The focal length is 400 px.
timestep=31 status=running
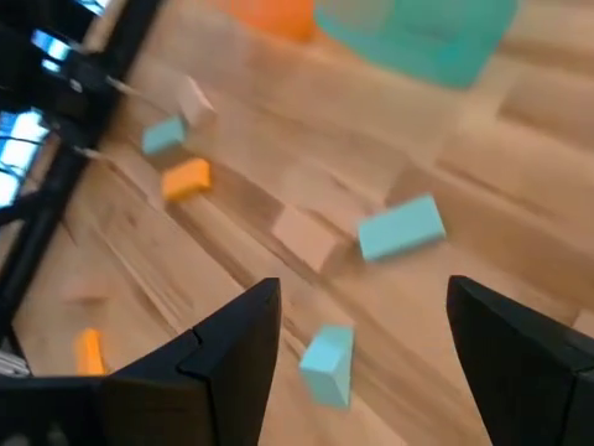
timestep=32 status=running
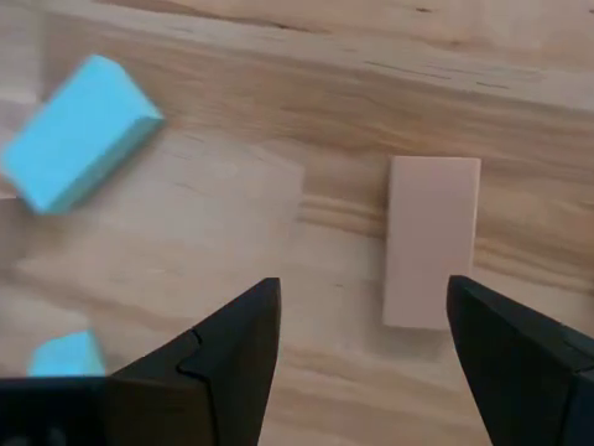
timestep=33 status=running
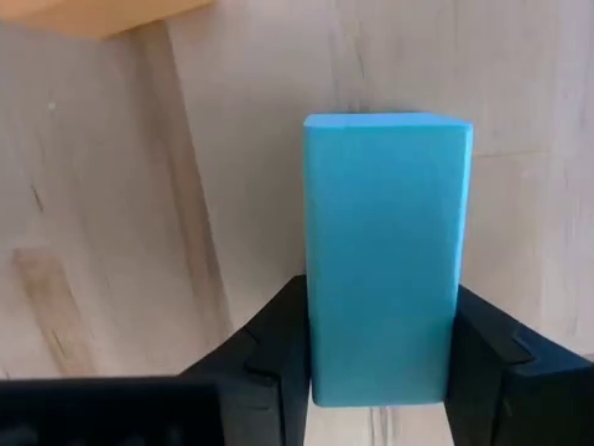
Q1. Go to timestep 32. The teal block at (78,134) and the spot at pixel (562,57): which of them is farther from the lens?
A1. the teal block at (78,134)

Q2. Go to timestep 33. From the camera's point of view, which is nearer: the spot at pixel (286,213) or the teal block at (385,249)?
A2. the teal block at (385,249)

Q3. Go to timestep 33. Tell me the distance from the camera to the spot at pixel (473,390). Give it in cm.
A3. 7.1 cm

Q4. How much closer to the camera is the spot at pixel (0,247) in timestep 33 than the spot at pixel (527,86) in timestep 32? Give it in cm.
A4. 2.4 cm

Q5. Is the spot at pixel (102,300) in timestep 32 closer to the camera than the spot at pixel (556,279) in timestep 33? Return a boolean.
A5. false

